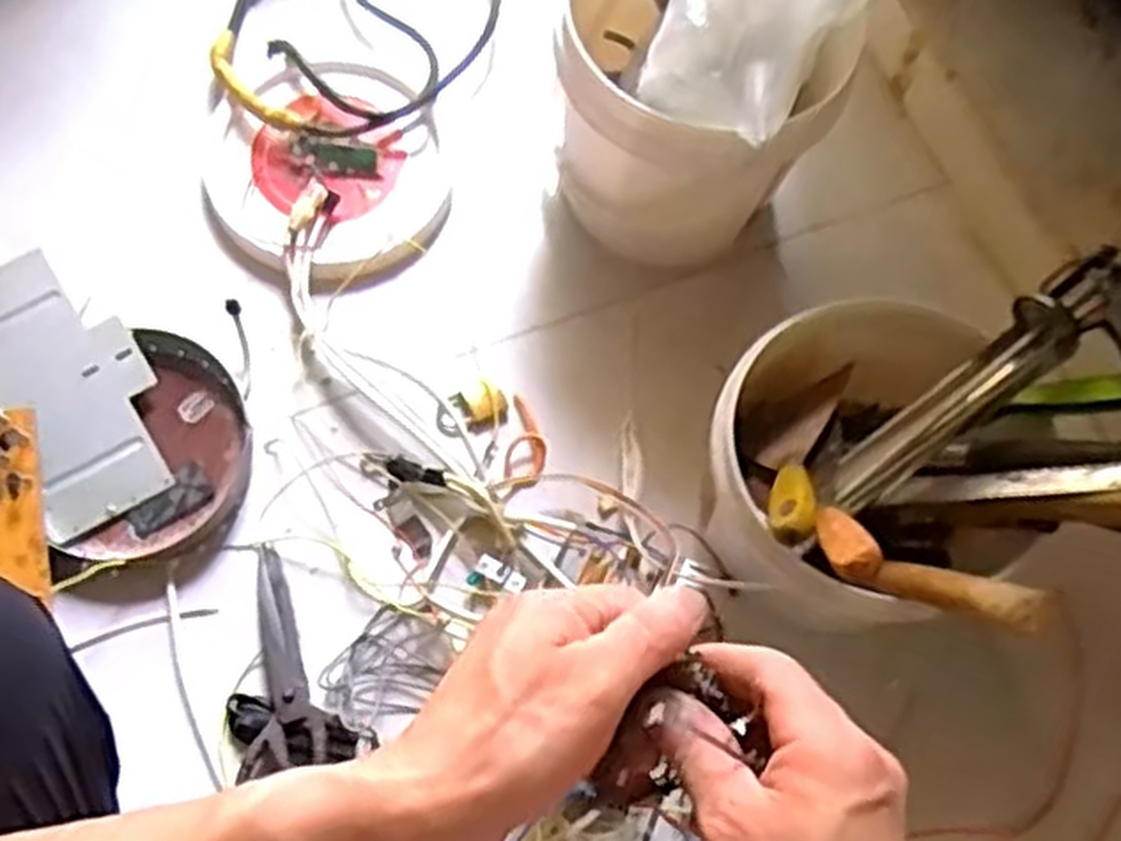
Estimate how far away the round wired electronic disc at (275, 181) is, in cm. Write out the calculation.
Opposite edges: (200, 187), (453, 187)
Real size ≈ 22.6 cm
Size in pixels = 453 − 200 = 253 px
Focal length ≈ 1050 px
Distance from the camera = focal length × real size ÷ size in pixels = 1050 × 22.6 ÷ 253 = 93.8 cm
